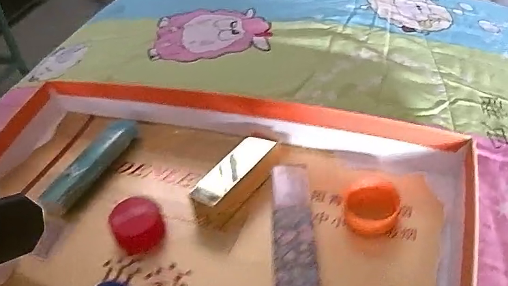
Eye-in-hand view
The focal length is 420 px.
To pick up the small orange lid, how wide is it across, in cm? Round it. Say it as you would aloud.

Three centimetres

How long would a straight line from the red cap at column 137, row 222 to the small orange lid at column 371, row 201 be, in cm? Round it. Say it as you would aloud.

Twelve centimetres

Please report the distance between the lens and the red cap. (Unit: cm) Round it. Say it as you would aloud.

Twenty-one centimetres

